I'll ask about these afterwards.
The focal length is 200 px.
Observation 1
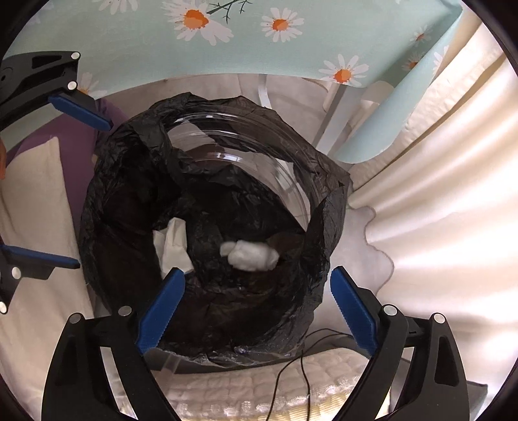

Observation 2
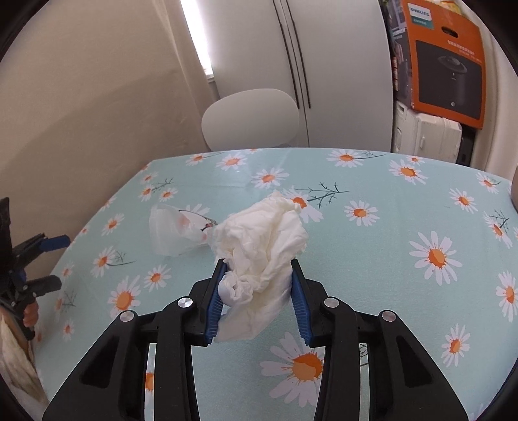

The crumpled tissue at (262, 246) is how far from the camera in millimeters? 100 mm
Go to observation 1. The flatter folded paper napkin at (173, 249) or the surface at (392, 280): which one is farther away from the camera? the surface at (392, 280)
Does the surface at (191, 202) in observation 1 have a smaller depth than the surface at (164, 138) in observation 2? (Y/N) Y
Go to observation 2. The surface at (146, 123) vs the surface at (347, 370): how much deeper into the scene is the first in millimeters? 467 mm
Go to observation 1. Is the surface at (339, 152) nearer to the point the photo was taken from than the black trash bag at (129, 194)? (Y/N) N
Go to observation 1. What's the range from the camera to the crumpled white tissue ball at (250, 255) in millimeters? 294 mm
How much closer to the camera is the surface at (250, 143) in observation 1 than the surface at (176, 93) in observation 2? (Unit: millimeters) 360 mm
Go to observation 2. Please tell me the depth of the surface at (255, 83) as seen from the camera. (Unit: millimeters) 932 mm
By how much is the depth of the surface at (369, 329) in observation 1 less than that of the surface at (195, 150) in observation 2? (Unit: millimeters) 676 mm
